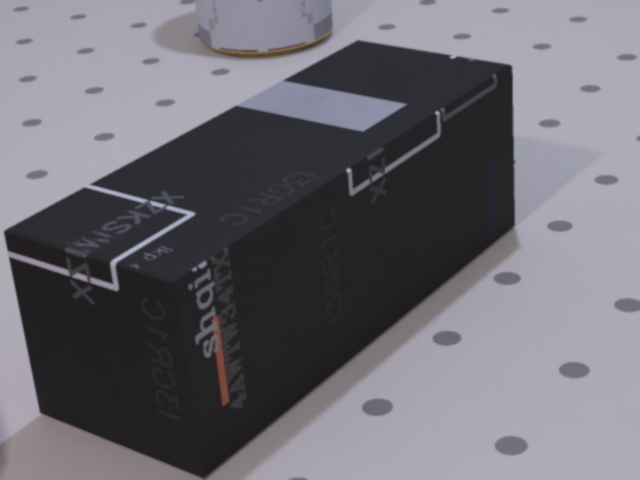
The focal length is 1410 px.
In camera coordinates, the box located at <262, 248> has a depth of 41.7 centimetres.
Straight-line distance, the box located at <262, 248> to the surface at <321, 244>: 3.1 centimetres.
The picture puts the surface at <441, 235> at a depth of 50.3 centimetres.
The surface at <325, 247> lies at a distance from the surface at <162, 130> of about 24.3 centimetres.
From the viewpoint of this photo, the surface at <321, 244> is 44.2 centimetres away.
